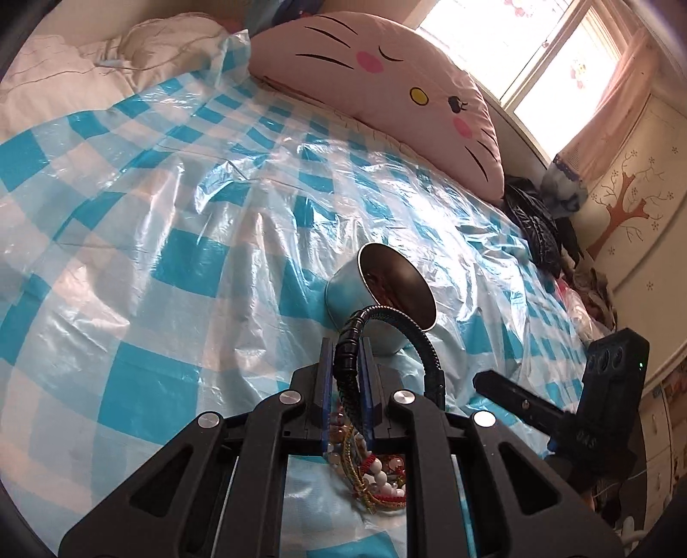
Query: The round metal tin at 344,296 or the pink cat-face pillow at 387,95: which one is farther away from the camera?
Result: the pink cat-face pillow
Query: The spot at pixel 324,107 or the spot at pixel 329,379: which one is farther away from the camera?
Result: the spot at pixel 324,107
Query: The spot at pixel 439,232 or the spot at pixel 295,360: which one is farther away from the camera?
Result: the spot at pixel 439,232
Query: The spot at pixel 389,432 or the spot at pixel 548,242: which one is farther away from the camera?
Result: the spot at pixel 548,242
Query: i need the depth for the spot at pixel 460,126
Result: 74.9 cm
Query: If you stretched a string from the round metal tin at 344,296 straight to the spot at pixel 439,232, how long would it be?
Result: 34.2 cm
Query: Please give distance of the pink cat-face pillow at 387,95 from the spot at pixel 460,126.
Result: 28.7 cm
